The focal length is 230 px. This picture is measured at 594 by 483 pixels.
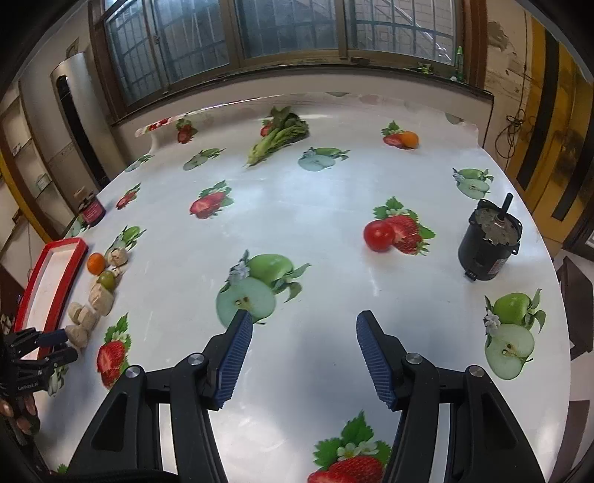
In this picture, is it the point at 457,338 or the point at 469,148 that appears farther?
the point at 469,148

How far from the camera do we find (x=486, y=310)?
0.558 feet

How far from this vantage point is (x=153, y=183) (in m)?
0.405

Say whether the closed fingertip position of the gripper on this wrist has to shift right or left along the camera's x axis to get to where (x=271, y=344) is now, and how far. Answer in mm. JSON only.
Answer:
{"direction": "left", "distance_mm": 28}

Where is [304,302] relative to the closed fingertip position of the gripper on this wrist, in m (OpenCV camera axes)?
(0.001, 0.006, 0.075)

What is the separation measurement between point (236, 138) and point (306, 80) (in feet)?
2.599

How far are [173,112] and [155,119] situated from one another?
21.9 cm

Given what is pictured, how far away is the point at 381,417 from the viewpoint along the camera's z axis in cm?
13.4

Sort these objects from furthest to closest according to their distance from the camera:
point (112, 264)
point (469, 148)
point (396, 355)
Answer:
point (469, 148) > point (112, 264) > point (396, 355)

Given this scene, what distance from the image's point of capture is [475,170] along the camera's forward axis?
0.301 m

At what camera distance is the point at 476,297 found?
0.595 feet

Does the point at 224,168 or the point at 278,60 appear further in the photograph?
the point at 278,60

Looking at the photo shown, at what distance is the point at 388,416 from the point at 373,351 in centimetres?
9.8

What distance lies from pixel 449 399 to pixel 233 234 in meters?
0.263

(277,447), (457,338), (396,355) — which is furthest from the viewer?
(457,338)

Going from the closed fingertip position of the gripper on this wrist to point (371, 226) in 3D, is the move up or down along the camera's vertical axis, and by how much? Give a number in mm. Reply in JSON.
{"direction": "up", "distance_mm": 66}

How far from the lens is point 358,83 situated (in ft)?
2.838

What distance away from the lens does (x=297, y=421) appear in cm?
14.1

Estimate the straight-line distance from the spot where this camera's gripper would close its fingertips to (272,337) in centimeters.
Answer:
7.2

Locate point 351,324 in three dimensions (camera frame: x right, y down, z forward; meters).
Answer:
(0.042, 0.058, 0.187)

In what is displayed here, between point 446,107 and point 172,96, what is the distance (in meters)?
1.680

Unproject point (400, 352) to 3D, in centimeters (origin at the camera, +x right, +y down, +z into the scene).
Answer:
(3.8, 3.8, 7.9)

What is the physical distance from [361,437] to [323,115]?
523 mm

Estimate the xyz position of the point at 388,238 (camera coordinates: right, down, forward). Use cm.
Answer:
(8.6, -1.8, 21.9)

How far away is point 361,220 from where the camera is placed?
0.261 m

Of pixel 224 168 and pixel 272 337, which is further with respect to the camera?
pixel 224 168

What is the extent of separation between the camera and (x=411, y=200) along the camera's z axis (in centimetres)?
27.7
